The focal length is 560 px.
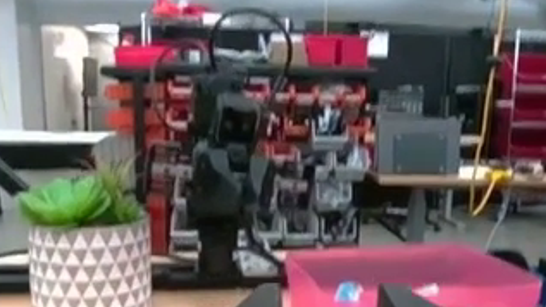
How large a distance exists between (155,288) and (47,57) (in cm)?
523.5

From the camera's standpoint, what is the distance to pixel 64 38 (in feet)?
17.985

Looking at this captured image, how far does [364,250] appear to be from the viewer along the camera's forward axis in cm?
75.6

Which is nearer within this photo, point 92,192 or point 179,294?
point 92,192

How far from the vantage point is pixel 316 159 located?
2539 millimetres

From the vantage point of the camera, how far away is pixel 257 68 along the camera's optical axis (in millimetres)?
2572

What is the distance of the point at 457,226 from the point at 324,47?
2118mm

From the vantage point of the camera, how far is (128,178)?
2.138ft

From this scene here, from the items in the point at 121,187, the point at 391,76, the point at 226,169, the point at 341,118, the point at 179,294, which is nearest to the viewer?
the point at 226,169

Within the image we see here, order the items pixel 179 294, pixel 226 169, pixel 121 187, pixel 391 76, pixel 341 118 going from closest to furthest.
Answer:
pixel 226 169 < pixel 121 187 < pixel 179 294 < pixel 341 118 < pixel 391 76

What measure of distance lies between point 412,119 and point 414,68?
282.9 cm

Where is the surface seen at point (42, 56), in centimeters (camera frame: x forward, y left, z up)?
(547.1, 222.0, 92.4)

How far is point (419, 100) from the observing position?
5.051 metres

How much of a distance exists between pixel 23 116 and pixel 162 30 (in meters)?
2.088

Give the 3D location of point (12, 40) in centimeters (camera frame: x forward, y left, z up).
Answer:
(539.5, 246.3, 105.6)

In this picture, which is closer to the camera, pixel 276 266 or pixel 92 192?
pixel 92 192

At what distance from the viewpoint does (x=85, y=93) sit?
5.517 m

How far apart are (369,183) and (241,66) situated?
842 mm

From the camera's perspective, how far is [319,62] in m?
2.603

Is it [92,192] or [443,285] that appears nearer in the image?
[92,192]

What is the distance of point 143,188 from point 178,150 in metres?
0.135

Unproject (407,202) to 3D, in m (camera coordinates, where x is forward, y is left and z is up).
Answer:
(2.925, -0.707, -0.262)

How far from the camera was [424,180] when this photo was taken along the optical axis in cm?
256.1
